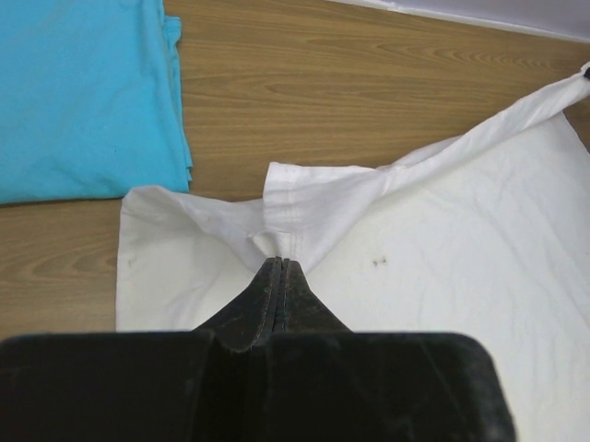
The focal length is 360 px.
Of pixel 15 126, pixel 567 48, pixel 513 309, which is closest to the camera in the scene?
pixel 15 126

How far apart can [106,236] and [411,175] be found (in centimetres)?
29.7

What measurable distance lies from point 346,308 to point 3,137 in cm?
30.6

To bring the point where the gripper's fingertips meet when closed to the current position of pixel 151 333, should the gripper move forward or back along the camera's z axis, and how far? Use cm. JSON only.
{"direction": "back", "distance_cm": 11.5}

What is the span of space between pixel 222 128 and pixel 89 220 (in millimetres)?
146

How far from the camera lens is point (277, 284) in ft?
0.37

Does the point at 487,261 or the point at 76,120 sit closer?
the point at 76,120

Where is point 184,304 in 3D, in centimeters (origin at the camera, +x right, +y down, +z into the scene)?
(-9.1, 6.3, 29.0)

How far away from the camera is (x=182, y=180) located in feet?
1.02

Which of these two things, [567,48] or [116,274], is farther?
[567,48]

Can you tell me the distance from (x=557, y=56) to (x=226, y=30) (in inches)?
21.73

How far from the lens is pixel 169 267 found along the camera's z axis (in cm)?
29.7

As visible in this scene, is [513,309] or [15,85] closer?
[15,85]

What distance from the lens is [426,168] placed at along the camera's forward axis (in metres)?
0.39

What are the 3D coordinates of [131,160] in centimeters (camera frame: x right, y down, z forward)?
(-13.6, -5.4, 29.4)

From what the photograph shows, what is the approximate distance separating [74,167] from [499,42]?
1.983ft

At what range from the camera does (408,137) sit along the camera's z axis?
427 mm

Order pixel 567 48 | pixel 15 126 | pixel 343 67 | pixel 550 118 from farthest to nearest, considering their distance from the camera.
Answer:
1. pixel 567 48
2. pixel 550 118
3. pixel 343 67
4. pixel 15 126

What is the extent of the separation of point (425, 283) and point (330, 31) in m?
0.32

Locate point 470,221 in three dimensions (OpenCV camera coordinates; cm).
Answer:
(19.8, -0.5, 41.1)

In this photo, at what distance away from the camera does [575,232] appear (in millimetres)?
468

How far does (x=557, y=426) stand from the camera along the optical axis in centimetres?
36.8

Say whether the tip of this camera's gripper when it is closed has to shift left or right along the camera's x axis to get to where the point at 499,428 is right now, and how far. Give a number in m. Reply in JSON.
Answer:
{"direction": "right", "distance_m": 0.022}

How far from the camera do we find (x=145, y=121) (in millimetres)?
308

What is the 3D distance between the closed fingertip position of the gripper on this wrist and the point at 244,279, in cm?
16.9

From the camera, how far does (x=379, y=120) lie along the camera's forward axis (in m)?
0.42

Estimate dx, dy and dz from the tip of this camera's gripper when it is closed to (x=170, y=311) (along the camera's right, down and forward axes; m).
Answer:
(-0.095, 0.052, 0.135)
